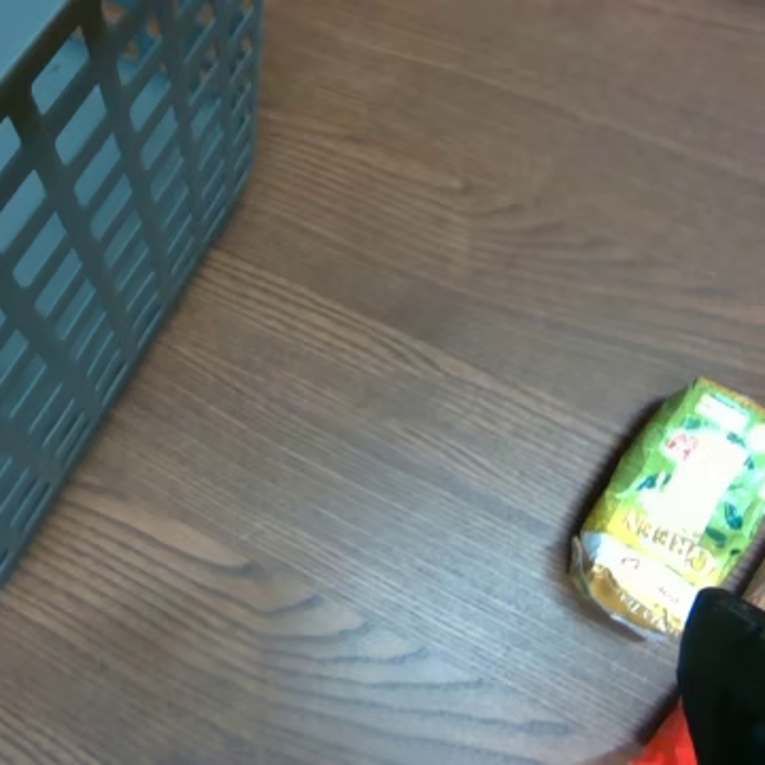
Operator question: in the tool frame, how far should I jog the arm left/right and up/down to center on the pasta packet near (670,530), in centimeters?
right by 18.5 cm and down by 14.7 cm

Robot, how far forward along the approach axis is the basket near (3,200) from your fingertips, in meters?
roughly 0.139 m

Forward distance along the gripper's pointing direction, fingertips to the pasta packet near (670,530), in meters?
roughly 0.209 m

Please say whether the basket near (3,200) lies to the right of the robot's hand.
no

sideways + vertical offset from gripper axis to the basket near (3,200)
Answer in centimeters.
left by 9.1 cm and up by 3.1 cm

